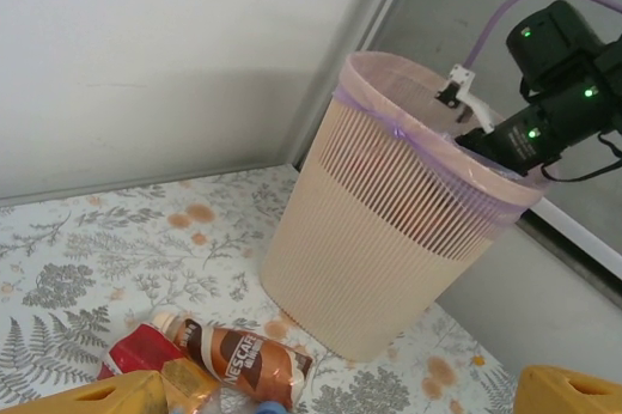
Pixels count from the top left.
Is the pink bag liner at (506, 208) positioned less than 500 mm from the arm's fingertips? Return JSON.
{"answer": true}
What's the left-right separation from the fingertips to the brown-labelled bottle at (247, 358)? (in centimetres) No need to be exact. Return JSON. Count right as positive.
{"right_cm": -9}
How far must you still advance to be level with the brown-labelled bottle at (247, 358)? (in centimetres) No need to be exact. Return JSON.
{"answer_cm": 28}
